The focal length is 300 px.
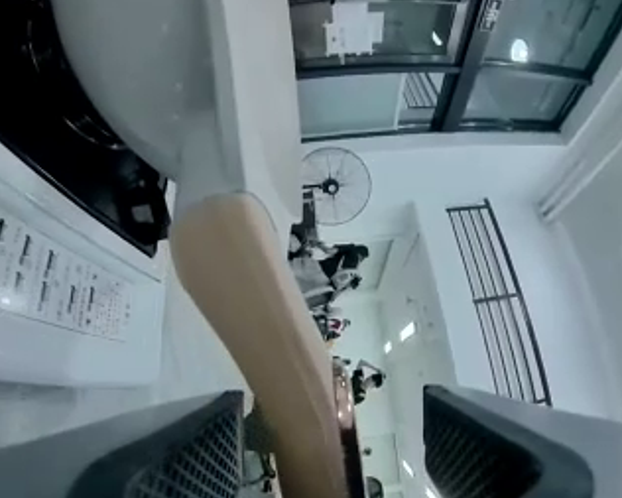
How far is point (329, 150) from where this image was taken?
279.3cm

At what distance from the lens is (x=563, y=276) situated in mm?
3621

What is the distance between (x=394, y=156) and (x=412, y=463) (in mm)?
5441

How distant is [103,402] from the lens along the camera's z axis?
0.762ft

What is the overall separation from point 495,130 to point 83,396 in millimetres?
4427

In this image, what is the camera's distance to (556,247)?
12.639ft

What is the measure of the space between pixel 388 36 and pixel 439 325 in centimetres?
351.2

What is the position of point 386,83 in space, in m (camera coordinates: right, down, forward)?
(0.795, -1.800, 2.897)

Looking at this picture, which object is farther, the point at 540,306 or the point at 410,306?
the point at 410,306

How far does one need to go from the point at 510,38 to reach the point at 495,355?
3.792 metres

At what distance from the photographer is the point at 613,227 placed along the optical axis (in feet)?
9.471

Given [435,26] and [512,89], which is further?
[512,89]

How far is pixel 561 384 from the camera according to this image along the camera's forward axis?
2947 mm

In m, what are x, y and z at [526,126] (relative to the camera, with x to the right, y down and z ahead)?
(2.947, -1.710, 3.318)

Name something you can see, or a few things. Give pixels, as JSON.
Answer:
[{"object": "handle", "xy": [284, 402]}]

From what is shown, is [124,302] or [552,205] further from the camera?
[552,205]

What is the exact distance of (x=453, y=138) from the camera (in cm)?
333.4

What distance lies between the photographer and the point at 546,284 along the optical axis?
3606 mm
